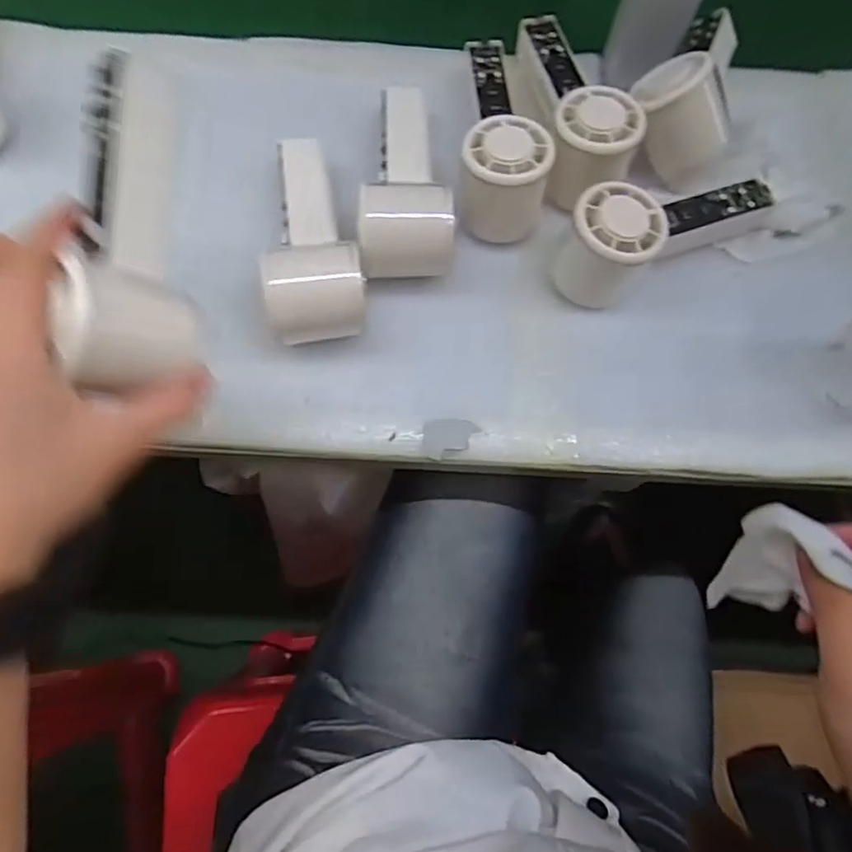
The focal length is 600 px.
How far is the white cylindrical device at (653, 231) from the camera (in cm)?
40.0
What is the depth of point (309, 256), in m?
0.35
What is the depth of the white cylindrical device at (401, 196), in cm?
39.9
